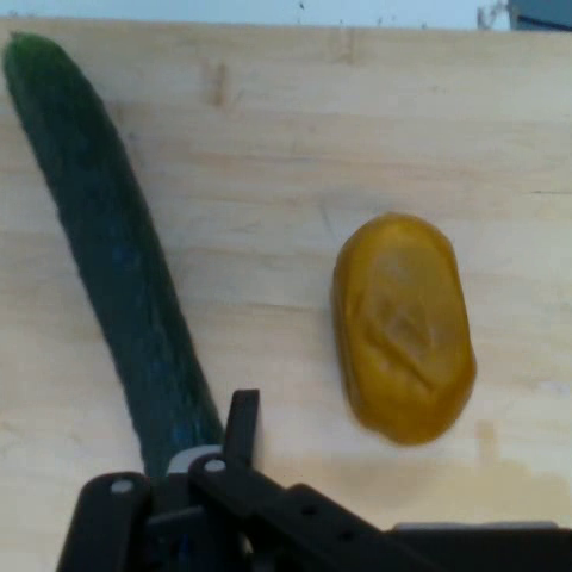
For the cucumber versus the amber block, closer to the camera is the amber block.
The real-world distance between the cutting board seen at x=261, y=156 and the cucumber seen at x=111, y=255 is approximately 9.1cm.
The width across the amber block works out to 5.2cm.
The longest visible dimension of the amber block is 9.1cm.
